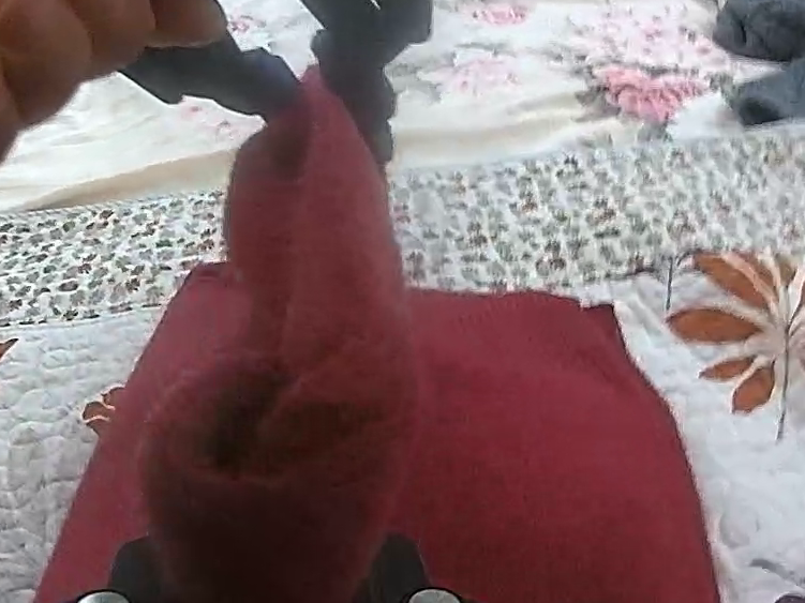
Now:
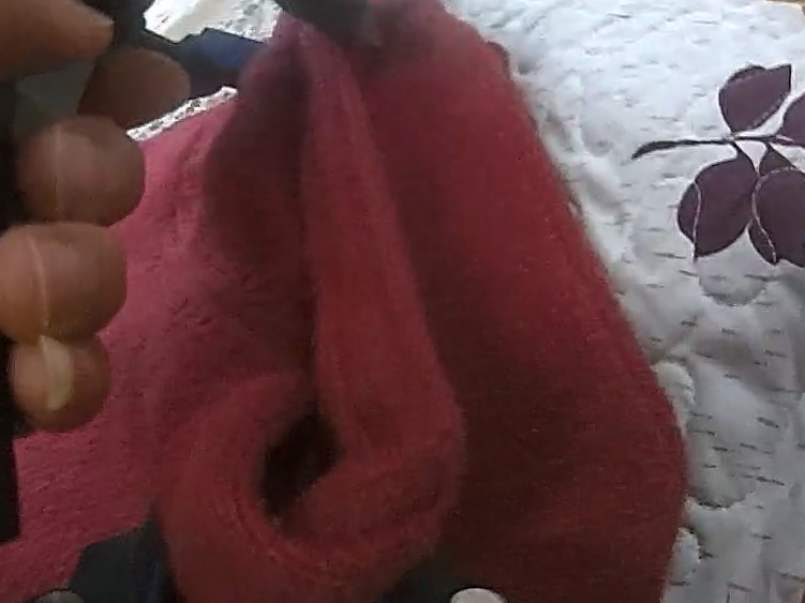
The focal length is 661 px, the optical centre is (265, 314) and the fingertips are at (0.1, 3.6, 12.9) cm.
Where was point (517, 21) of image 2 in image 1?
[683, 398]
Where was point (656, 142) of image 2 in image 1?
[765, 562]
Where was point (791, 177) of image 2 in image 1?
out of view
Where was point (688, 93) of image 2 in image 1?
[789, 539]
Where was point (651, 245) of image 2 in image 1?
out of view
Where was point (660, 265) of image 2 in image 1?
out of view
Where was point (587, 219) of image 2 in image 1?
[717, 586]
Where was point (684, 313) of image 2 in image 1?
out of view
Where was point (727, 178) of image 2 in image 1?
out of view
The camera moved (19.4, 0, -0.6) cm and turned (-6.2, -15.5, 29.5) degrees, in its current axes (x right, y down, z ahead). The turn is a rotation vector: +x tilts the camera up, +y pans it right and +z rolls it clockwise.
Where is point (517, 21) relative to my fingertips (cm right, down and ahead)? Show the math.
In image 1: (683, 398)
Lens distortion: too large to triangulate
Depth by eye ~ 24.3 cm
Right of the camera ~ 10.6 cm
Down from the camera ~ -12.3 cm
From the fingertips = (right, down, depth) - fingertips = (10.6, -12.3, 24.3) - (0.1, 3.6, 12.9) = (10.5, -15.9, 11.4) cm
Between the fingers? no
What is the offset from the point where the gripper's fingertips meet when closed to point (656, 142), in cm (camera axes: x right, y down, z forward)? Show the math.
In image 1: (765, 562)
Lens distortion: too large to triangulate
Depth by eye ~ 16.8 cm
Right of the camera ~ 11.7 cm
Down from the camera ~ -5.2 cm
From the fingertips = (right, down, depth) - fingertips = (11.7, -5.2, 16.8) - (0.1, 3.6, 12.9) = (11.6, -8.8, 3.9) cm
Between the fingers? no
